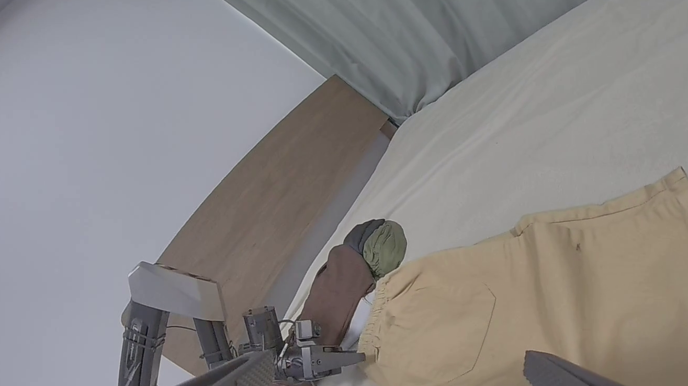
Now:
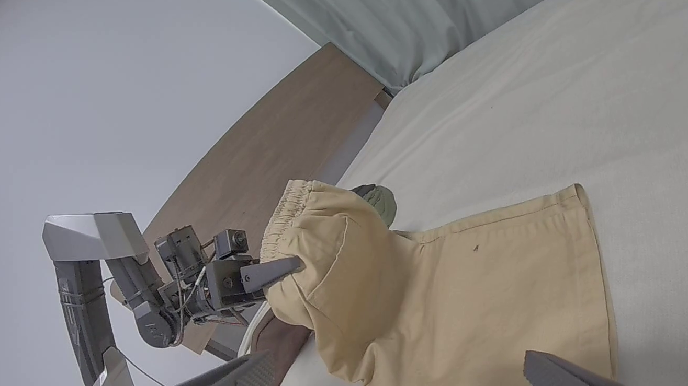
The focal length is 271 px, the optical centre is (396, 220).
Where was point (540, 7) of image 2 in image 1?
[539, 35]
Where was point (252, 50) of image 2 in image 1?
[260, 83]
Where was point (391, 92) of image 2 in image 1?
[396, 122]
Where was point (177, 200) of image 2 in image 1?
[188, 232]
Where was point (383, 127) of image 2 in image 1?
[390, 158]
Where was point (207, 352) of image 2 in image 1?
hidden
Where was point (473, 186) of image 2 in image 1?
[482, 224]
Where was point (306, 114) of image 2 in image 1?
[314, 146]
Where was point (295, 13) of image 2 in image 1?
[301, 47]
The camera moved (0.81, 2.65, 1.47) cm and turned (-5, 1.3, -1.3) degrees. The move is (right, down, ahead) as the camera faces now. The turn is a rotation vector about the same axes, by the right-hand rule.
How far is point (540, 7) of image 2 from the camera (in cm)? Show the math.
Same point in image 1: (539, 35)
Lens distortion: too large to triangulate
Depth ≈ 72.0 cm
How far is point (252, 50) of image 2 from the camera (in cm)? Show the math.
Same point in image 1: (260, 83)
Lens distortion: too large to triangulate
Depth ≈ 107.4 cm
